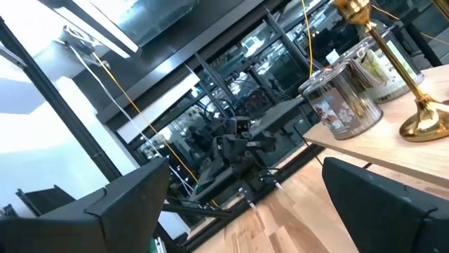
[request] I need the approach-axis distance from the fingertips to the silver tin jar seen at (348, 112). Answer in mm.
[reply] 213
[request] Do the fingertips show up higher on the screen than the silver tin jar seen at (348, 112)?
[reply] nope
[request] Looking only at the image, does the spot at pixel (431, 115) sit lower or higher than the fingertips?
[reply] higher
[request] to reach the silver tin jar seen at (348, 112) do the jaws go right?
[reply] yep
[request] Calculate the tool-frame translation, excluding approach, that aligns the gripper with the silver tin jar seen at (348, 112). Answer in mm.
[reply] 159 to the right, 37 down
